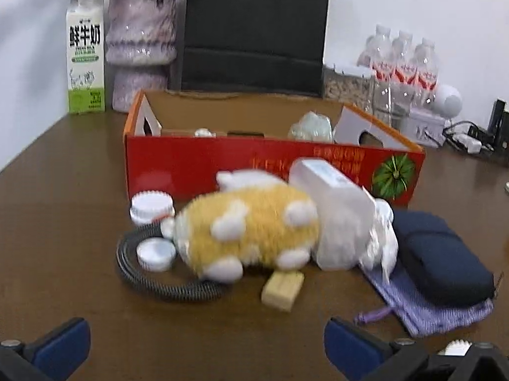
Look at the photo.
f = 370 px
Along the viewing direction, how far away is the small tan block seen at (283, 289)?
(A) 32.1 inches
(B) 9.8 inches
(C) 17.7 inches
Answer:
B
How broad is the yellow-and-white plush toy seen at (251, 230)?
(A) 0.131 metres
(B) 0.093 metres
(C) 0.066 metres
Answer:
B
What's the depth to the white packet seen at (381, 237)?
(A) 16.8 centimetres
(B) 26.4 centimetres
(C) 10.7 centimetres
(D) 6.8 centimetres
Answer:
B
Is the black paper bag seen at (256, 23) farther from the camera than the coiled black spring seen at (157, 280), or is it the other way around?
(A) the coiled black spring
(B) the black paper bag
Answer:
B
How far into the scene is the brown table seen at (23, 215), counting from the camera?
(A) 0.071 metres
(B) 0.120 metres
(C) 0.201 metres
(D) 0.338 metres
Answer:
D
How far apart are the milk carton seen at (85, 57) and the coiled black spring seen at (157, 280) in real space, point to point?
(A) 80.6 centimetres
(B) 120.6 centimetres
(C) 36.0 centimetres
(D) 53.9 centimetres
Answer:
D
